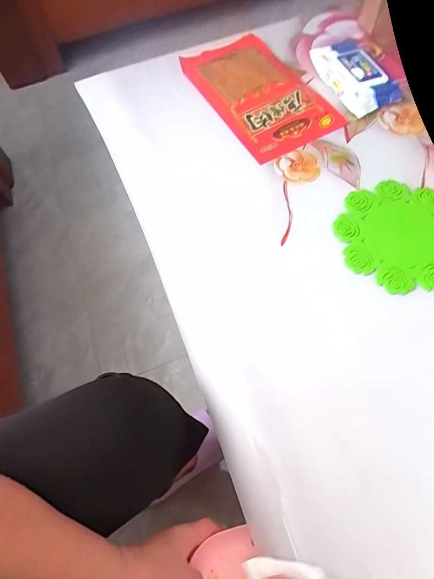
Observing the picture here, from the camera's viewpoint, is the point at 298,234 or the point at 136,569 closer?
the point at 136,569

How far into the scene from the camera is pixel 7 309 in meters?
0.890

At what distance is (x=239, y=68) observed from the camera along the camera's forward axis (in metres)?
0.664

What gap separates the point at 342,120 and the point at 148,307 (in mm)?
583

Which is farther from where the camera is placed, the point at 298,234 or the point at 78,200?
the point at 78,200

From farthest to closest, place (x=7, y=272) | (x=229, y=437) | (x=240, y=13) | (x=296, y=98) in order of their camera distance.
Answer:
(x=240, y=13)
(x=7, y=272)
(x=296, y=98)
(x=229, y=437)

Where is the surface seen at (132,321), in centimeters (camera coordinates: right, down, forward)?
(-20.3, 7.8, 88.9)

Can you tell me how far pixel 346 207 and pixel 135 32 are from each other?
6.196 ft

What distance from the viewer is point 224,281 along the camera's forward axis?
511 mm

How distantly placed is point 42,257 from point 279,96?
0.744 m

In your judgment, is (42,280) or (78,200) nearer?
(42,280)

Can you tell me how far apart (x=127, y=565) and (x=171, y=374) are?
0.539 metres

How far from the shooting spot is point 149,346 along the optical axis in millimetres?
887

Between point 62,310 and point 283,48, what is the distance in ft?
2.507

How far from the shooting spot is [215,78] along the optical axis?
2.112 ft

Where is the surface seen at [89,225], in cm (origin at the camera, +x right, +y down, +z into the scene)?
(-39.6, -20.0, 114.8)

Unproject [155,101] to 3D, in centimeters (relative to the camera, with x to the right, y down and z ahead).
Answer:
(-15.9, -48.0, 94.5)

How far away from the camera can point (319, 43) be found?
0.721 m

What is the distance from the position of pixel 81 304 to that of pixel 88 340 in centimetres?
9.6

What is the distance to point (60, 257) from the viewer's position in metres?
1.031

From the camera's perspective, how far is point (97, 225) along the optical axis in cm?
112.0

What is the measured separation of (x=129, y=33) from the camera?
1.802 metres

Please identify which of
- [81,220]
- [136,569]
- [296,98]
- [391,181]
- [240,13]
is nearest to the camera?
[136,569]
